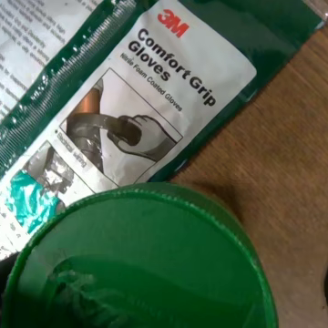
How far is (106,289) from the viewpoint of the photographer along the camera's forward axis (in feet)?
0.22

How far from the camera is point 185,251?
6.5 centimetres

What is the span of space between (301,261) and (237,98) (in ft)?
0.28

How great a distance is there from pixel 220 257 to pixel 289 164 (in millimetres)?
94

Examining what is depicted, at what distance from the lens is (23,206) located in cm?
14.8

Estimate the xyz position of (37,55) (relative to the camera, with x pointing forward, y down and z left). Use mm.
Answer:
(151, -54, 63)

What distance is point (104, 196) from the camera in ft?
0.22

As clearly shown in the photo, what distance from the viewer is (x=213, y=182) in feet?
0.48

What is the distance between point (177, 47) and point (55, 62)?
61mm

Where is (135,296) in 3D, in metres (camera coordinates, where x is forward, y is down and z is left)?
(0.067, 0.030, 0.006)

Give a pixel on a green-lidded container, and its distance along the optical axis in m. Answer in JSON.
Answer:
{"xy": [140, 260], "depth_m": 0.067}

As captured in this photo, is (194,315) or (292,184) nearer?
(194,315)

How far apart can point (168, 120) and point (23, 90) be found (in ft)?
0.25

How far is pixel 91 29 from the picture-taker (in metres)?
0.15

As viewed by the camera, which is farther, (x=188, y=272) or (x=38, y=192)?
(x=38, y=192)

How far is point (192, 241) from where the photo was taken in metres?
0.07

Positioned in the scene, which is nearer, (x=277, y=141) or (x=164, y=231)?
(x=164, y=231)

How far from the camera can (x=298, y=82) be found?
0.14m
